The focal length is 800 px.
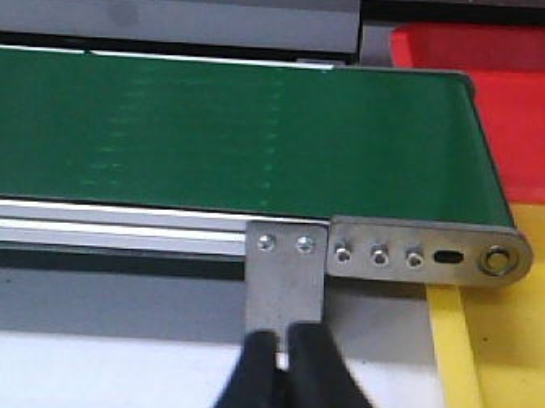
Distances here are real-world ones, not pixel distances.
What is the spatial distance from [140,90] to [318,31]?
0.251 metres

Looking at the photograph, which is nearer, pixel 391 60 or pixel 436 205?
pixel 436 205

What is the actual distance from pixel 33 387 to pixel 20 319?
0.145ft

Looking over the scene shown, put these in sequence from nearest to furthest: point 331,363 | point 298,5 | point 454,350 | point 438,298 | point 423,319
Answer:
point 331,363 → point 454,350 → point 438,298 → point 423,319 → point 298,5

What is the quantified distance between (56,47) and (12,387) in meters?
0.375

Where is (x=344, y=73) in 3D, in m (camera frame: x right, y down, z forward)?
(0.040, -0.072, 0.441)

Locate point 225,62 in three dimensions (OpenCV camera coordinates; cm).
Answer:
(-2.7, -8.0, 44.8)

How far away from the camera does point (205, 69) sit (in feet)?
1.448

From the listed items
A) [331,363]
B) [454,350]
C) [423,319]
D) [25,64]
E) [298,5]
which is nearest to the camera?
[331,363]

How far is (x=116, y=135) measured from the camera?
375mm

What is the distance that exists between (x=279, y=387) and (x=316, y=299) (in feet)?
0.810

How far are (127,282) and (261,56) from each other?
302mm

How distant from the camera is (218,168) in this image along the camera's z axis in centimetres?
35.3

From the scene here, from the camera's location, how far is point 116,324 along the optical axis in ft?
1.211

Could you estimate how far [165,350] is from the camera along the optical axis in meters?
0.356

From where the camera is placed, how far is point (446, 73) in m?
0.446

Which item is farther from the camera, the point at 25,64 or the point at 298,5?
the point at 298,5

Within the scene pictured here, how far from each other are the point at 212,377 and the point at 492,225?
132 millimetres

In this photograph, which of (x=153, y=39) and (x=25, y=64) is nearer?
(x=25, y=64)

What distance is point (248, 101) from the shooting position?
0.410 metres

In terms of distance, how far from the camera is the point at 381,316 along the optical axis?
0.379m

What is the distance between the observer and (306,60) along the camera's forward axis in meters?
0.647

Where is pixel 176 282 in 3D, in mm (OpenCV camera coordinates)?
(-47, 38, 396)
